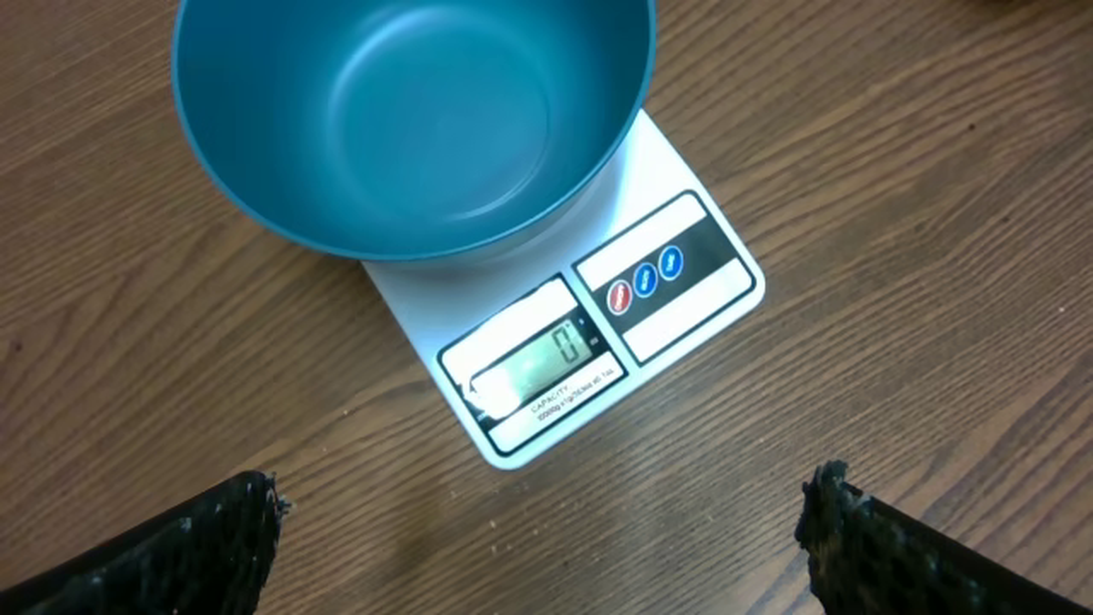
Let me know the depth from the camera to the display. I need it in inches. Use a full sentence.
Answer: The distance between the lens and the display is 9.8 in.
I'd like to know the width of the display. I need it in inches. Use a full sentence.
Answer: A grasp on the display requires a jaw opening of about 0.8 in.
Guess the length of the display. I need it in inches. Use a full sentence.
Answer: Tip to tip, the display measures about 2.1 in.
